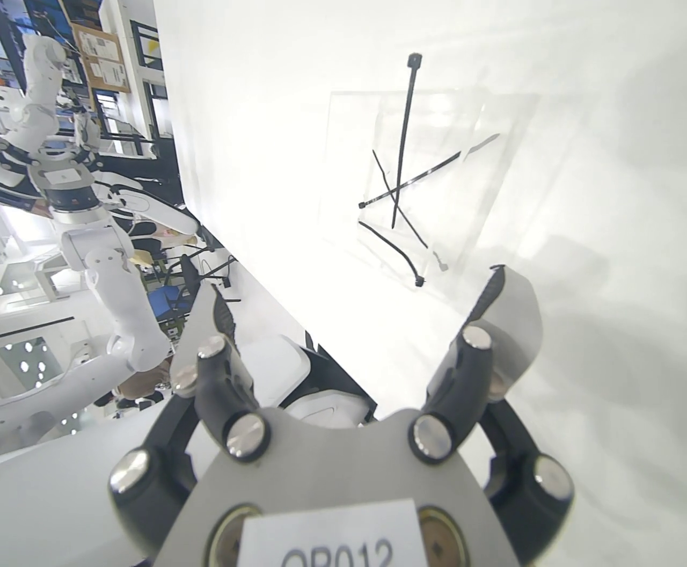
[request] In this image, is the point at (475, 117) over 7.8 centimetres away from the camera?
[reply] Yep
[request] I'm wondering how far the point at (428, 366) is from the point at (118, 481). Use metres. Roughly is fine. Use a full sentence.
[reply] A string stretched from the point at (118, 481) to the point at (428, 366) would measure 0.18 metres.
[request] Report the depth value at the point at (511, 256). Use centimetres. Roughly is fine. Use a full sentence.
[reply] The estimated depth of the point at (511, 256) from the camera is 13 centimetres.
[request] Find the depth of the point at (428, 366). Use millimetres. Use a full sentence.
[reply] In camera coordinates, the point at (428, 366) has a depth of 186 millimetres.
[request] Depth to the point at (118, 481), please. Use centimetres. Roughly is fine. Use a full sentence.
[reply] From the lens, the point at (118, 481) is about 6 centimetres away.
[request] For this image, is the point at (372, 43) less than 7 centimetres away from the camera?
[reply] Nope
